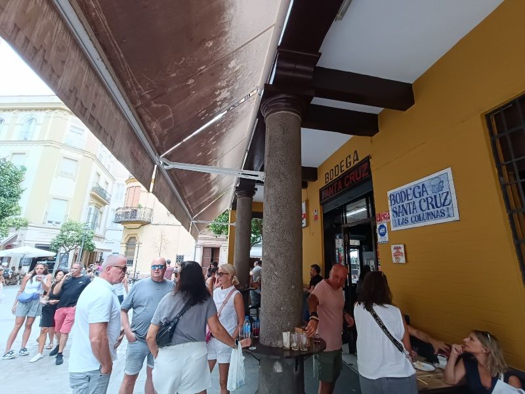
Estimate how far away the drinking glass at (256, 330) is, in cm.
306.2
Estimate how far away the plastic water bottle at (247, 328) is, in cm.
291.8
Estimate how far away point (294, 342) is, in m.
2.558
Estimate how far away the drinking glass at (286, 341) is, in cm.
257.0
